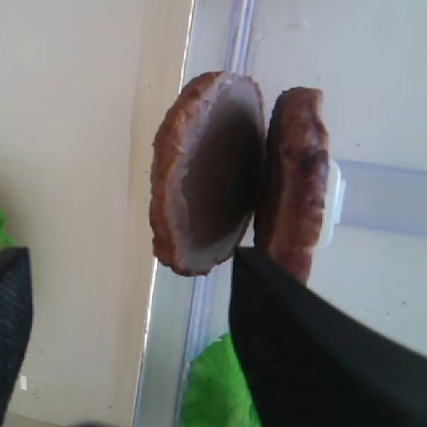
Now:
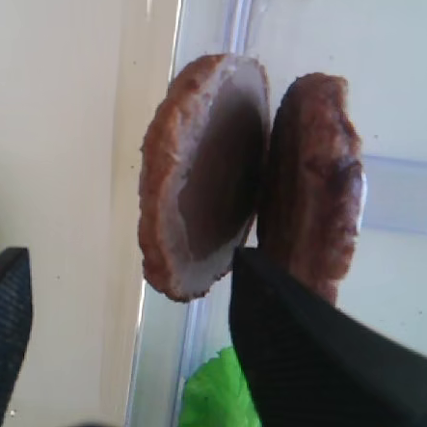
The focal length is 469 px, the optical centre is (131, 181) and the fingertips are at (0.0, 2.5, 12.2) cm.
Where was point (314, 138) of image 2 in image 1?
[291, 134]
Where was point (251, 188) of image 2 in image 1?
[247, 188]
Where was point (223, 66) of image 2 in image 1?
[220, 80]
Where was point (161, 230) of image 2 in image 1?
[168, 209]
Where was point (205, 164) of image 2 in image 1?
[205, 157]
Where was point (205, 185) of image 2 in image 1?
[205, 177]
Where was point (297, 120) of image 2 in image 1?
[280, 122]
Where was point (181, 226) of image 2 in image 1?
[184, 207]
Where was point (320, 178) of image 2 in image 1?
[294, 163]
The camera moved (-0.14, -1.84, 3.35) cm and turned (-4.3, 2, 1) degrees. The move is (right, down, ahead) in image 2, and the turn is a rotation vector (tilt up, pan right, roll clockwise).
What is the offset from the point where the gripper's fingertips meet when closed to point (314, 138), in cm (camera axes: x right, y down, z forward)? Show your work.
Match in image 1: (291, 134)
Lens distortion: small
Corrected for the turn = (291, 134) rotated by (4.3, -2, -1) degrees = (273, 96)
Shift in y = 96 − 138 = -42 px
Pixels from centre = 96 − 181 = -85 px
Depth = (focal length × move down − pixels from centre × move ahead) / shift = (469 × (-1.84) − (-85) × 3.35) / (-42) = (-862.96 − (-284.75)) / (-42) = -578.21 / (-42) = 13.8 cm
Right of the camera = (x − centre x) × depth / focal length = (314 − 131) × 13.8 / 469 = 5.4 cm
Down from the camera = (y − centre y) × depth / focal length = (138 − 181) × 13.8 / 469 = -1.3 cm
Offset = (right, down, depth) − fingertips = (5.4, -1.3, 13.8) − (0.0, 2.5, 12.2) = (5.4, -3.8, 1.6) cm
Between the fingers? no
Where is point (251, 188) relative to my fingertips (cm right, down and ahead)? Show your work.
Match in image 1: (247, 188)
Lens distortion: small
Corrected for the turn = (247, 188) rotated by (4.3, -2, -1) degrees = (230, 151)
Shift in y = 151 − 188 = -37 px
Pixels from centre = 151 − 181 = -30 px
Depth = (focal length × move down − pixels from centre × move ahead) / shift = (469 × (-1.84) − (-30) × 3.35) / (-37) = (-862.96 − (-100.5)) / (-37) = -762.46 / (-37) = 20.6 cm
Right of the camera = (x − centre x) × depth / focal length = (251 − 131) × 20.6 / 469 = 5.3 cm
Down from the camera = (y − centre y) × depth / focal length = (188 − 181) × 20.6 / 469 = 0.3 cm
Offset = (right, down, depth) − fingertips = (5.3, 0.3, 20.6) − (0.0, 2.5, 12.2) = (5.3, -2.2, 8.4) cm
Between the fingers? no
